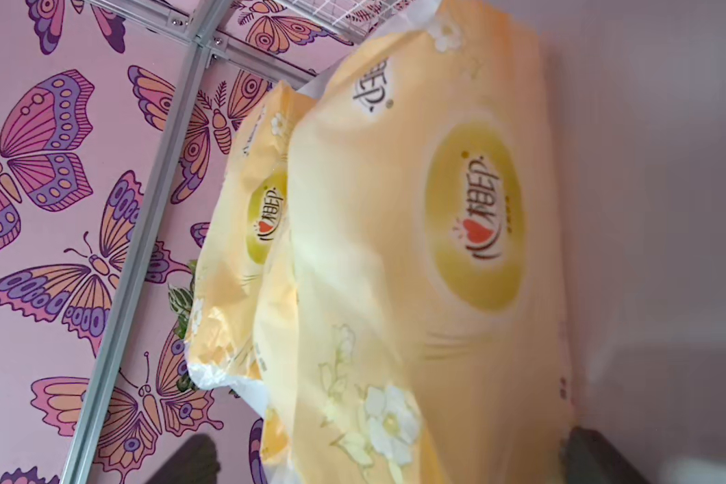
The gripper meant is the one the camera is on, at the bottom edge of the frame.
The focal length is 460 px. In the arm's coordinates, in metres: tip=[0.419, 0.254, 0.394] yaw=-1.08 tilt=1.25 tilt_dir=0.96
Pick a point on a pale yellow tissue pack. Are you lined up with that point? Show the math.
Pale yellow tissue pack: pixel (246, 215)
Going straight down, the gripper lands at: (395, 461)
Error right in the image ~ -0.095 m
Error up in the image ~ 0.093 m
Image right, in the arm's axes = (cos(yaw), sin(yaw)) = (cos(-1.08), sin(-1.08)) = (0.471, -0.882)
Image up, in the arm's axes = (-sin(yaw), cos(yaw)) = (0.882, 0.471)
Move = error right * image right + error up * image up = -0.095 * (0.471, -0.882) + 0.093 * (0.882, 0.471) = (0.037, 0.128) m
New position = tip + move = (0.419, 0.254) + (0.037, 0.128) = (0.456, 0.382) m
Distance to move = sqrt(0.037**2 + 0.128**2) = 0.133 m
Lined up (within 0.02 m)? 0.133 >= 0.02, so no
